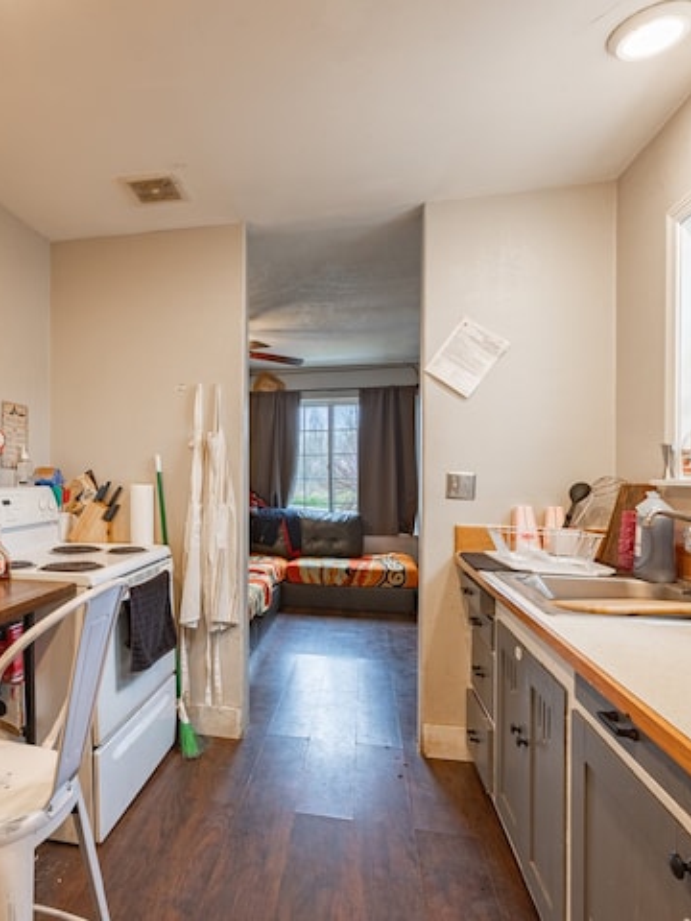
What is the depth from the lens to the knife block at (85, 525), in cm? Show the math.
Opposite edges: (69, 523), (110, 523)
Real span parallel to the image plane ≈ 19.5 cm
Span in pixels = 110 − 69 = 41 px
Focal length ≈ 510 px
Distance = focal length × real span / span in pixels = 510 × 19.5 / 41 = 242.6 cm
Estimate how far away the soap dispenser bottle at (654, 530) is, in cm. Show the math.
Opposite edges: (654, 490), (654, 582)
Real span parallel to the image plane ≈ 29.3 cm
Span in pixels = 582 − 490 = 92 px
Distance = focal length × real span / span in pixels = 510 × 29.3 / 92 = 162.4 cm
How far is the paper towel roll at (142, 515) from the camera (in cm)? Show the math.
Opposite edges: (142, 483), (142, 546)
Real span parallel to the image plane ≈ 29.4 cm
Span in pixels = 546 − 483 = 63 px
Distance = focal length × real span / span in pixels = 510 × 29.4 / 63 = 238.0 cm
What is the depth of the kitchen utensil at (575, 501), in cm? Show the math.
Opposite edges: (590, 484), (564, 525)
Real span parallel to the image plane ≈ 20.3 cm
Span in pixels = √((590 − 564)² + (525 − 484)²) = 49 px
Distance = focal length × real span / span in pixels = 510 × 20.3 / 49 = 211.3 cm
